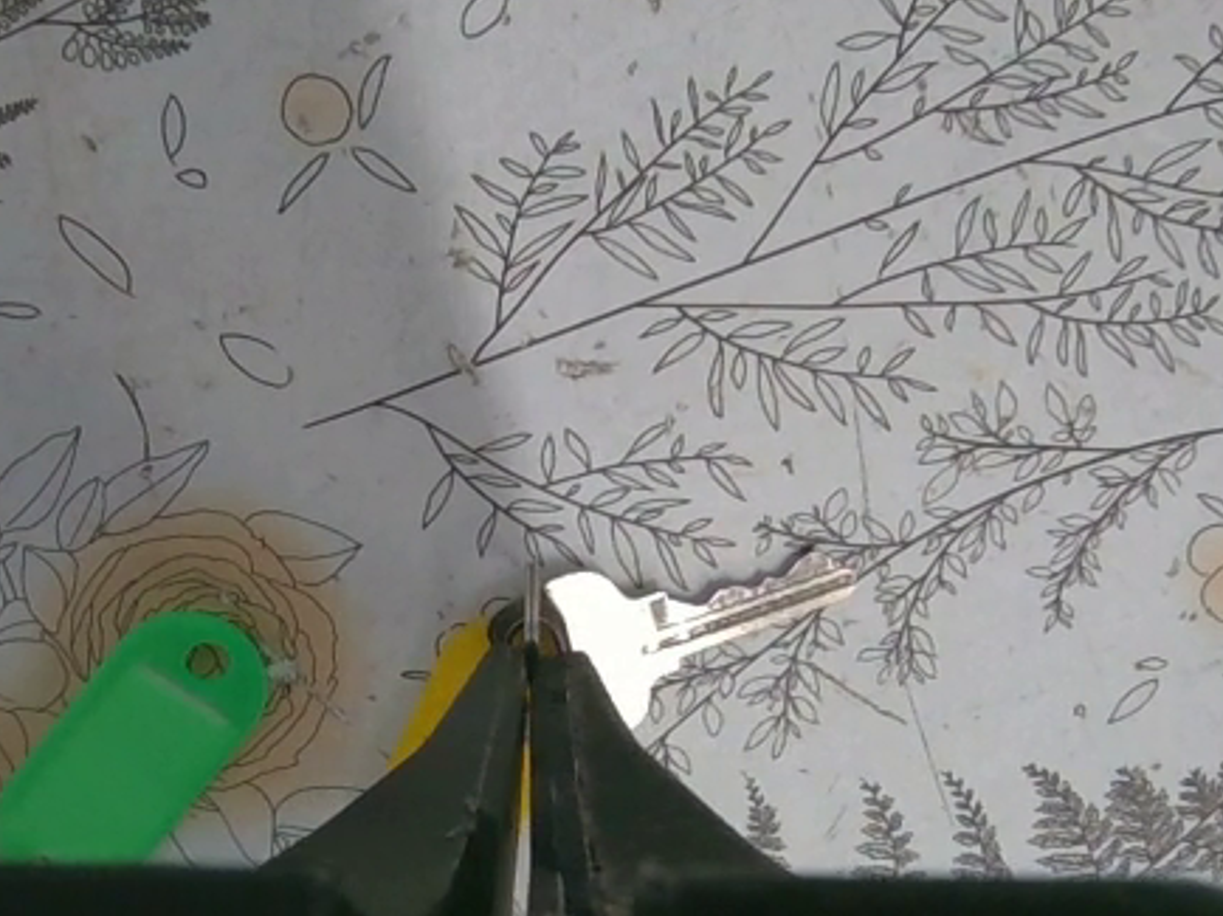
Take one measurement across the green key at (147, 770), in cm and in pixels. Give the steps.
Real size ≈ 2.2 cm
Endpoints: (71, 706), (190, 806)
Size in the image = √((190 - 71)² + (806 - 706)²) = 155 px
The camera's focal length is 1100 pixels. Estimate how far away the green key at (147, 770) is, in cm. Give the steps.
Depth = focal length × real size / size in the image = 1100 × 2.2 / 155 = 15.6 cm
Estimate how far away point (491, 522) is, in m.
0.155
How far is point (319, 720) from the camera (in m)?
0.158
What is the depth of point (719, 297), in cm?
15.1
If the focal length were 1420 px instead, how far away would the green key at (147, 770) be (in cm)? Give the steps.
Depth = focal length × real size / size in the image = 1420 × 2.2 / 155 = 20.2 cm
